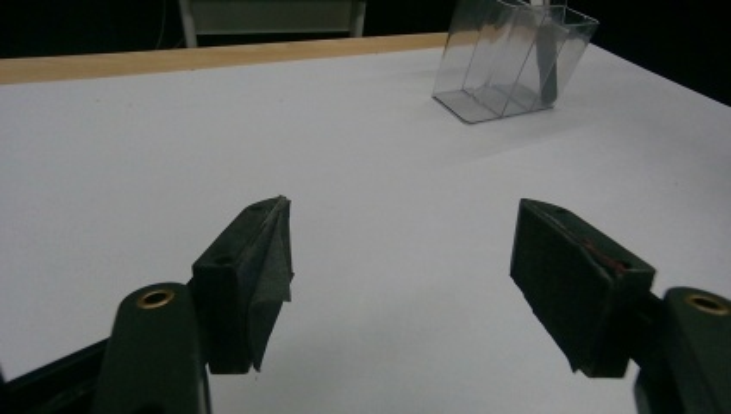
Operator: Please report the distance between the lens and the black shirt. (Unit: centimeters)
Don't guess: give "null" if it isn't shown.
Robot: null
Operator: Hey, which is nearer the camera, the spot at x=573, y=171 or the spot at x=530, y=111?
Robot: spot at x=573, y=171
